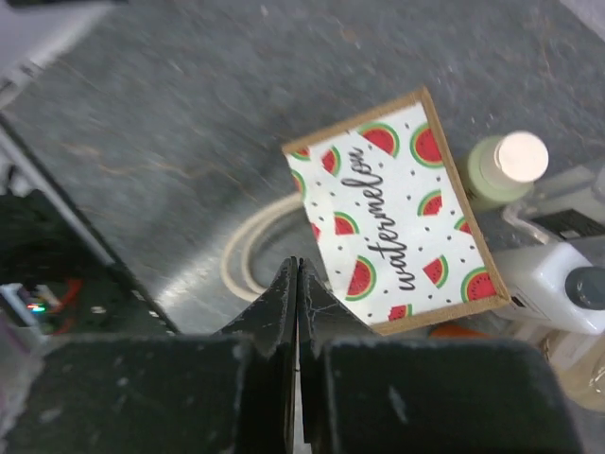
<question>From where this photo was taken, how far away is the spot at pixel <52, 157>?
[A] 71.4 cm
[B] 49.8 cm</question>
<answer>[B] 49.8 cm</answer>
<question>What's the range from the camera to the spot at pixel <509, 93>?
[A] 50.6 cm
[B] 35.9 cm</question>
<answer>[A] 50.6 cm</answer>
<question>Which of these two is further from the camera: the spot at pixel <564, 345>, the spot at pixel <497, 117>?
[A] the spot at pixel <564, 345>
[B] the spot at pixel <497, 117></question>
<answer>[B] the spot at pixel <497, 117></answer>
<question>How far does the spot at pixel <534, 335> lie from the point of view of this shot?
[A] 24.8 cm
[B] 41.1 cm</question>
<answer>[B] 41.1 cm</answer>
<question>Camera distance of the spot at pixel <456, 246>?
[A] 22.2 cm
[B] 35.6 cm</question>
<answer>[B] 35.6 cm</answer>
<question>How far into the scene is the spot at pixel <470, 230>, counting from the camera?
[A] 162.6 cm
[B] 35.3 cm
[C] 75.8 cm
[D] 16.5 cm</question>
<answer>[B] 35.3 cm</answer>
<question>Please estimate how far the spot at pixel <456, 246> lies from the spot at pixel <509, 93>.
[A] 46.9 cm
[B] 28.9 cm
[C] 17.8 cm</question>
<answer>[B] 28.9 cm</answer>
